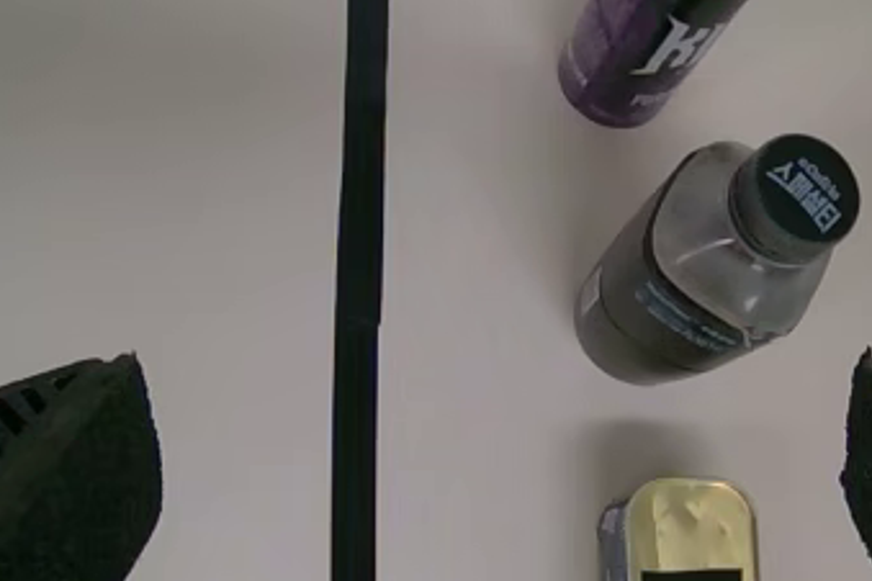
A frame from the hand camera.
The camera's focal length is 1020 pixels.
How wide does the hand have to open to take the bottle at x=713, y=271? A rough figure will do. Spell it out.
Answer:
seven centimetres
